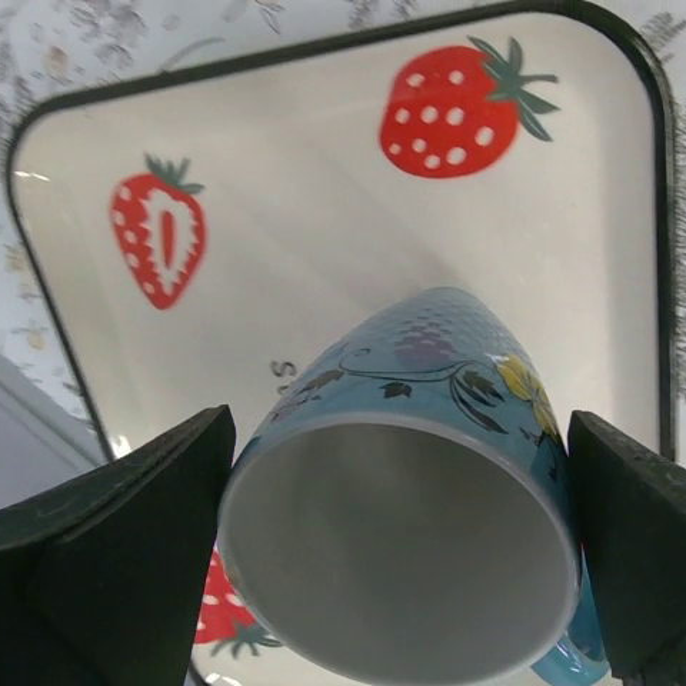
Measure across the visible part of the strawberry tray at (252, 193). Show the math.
True size: about 26.6 cm
Edge pixels: (22, 230), (669, 226)
Size in the image = sqrt((669 - 22)^2 + (230 - 226)^2) = 647 px
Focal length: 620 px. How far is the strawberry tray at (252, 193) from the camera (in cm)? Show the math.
Depth = focal length * true size / size in the image = 620 * 26.6 / 647 = 25.5 cm
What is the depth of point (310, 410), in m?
0.129
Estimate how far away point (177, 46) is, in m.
0.236
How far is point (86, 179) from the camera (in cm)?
25.9
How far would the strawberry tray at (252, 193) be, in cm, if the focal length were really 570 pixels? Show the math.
Depth = focal length * true size / size in the image = 570 * 26.6 / 647 = 23.4 cm
